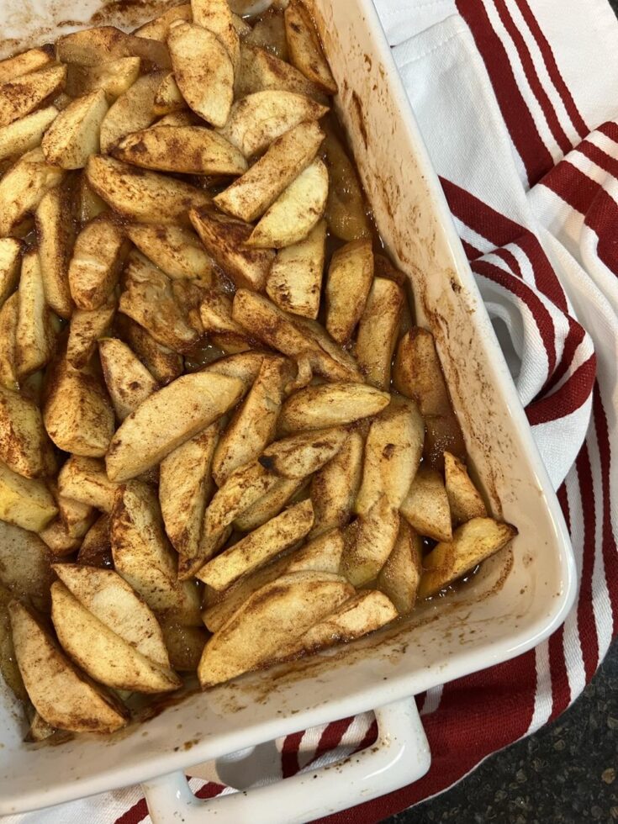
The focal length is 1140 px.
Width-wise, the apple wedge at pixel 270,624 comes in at 2 centimeters.
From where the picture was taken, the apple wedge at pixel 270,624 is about 44 centimeters away.
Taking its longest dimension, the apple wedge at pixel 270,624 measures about 7 centimeters.
